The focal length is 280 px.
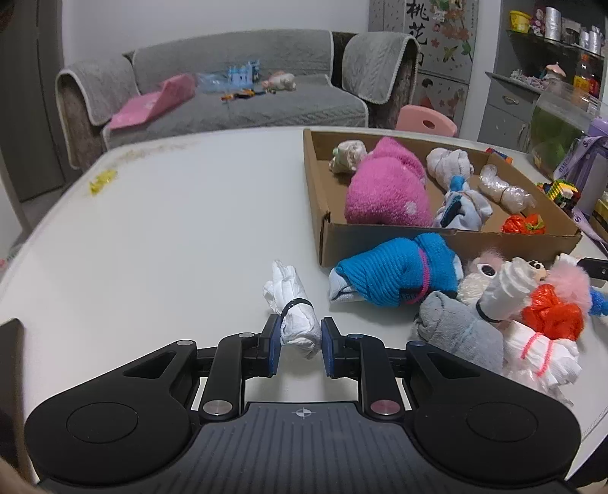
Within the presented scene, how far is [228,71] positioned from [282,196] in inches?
54.25

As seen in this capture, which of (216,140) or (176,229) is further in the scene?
(216,140)

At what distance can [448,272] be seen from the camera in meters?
0.180

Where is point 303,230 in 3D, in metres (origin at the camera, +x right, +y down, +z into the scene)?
(-0.001, -0.029, 0.272)

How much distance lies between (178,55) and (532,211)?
1715 mm

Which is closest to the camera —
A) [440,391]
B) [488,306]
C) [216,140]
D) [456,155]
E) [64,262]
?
[440,391]

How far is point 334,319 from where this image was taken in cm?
19.9

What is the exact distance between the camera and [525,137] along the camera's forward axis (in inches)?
37.29

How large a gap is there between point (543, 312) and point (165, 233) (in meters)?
0.344

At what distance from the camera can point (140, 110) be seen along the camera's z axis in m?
0.939

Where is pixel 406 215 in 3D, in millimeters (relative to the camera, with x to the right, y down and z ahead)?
(76, -34, 201)

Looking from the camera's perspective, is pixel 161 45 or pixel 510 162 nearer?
pixel 510 162

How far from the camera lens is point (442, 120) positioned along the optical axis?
30.22 inches

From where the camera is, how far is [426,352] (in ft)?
0.280

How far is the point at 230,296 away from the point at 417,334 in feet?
0.454

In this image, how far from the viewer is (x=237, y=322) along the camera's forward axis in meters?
0.193

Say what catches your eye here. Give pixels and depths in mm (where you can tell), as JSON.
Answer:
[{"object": "grey sofa", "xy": [227, 102], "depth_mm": 1054}, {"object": "yellow scrap", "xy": [102, 180], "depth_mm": 354}, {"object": "grey roll", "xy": [456, 330], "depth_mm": 151}, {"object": "shallow cardboard tray", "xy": [377, 239], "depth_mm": 204}, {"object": "orange bag knot", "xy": [550, 315]}]

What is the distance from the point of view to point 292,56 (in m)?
1.301
